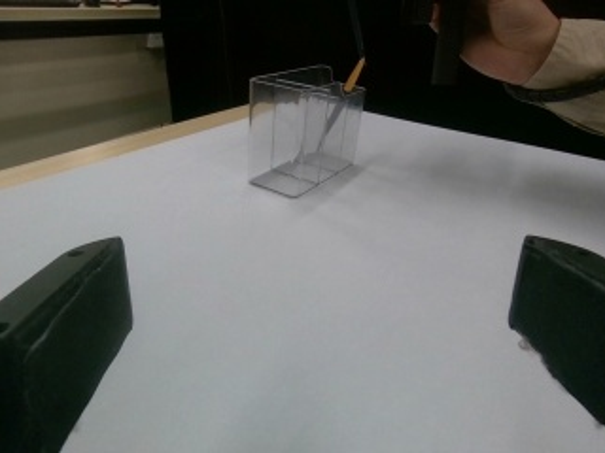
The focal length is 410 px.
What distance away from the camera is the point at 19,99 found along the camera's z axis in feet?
4.291

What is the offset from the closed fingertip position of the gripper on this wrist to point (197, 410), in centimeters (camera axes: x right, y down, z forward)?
(-5.2, 7.8, 7.3)

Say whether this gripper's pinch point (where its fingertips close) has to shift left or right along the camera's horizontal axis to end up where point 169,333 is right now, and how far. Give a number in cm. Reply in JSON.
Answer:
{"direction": "left", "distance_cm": 7.8}

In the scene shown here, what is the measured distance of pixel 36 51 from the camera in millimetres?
1307

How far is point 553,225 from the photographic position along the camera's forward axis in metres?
0.384

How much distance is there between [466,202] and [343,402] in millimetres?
275

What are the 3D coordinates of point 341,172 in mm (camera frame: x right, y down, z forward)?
(41, -59, 452)

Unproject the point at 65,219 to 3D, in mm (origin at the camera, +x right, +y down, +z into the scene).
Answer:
(-190, -5, 317)

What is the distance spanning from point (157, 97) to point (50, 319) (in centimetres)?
192.4

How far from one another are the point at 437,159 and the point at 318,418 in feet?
1.306

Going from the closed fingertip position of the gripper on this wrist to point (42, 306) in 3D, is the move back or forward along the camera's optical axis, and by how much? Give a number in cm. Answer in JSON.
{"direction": "back", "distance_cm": 5.3}

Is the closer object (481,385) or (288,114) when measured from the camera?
(481,385)

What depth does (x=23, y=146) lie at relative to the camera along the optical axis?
136.7 centimetres

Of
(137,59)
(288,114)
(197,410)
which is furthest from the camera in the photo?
(137,59)

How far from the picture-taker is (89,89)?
150.6 centimetres

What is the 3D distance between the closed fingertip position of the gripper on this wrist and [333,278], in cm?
17.6

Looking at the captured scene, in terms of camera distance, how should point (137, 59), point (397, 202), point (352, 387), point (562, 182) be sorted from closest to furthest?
point (352, 387) < point (397, 202) < point (562, 182) < point (137, 59)

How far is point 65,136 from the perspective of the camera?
4.872ft

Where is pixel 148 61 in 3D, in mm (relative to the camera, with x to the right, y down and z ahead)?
(-649, -696, 1684)

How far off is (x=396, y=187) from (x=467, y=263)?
0.134 metres

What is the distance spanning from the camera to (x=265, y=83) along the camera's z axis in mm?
351

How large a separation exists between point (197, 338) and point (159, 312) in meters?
0.033

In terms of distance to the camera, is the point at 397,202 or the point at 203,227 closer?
the point at 203,227

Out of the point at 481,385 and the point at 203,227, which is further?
the point at 203,227

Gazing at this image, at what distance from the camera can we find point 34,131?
4.536 ft

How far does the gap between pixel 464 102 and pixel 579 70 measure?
0.611 metres

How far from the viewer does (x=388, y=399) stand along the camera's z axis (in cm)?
20.4
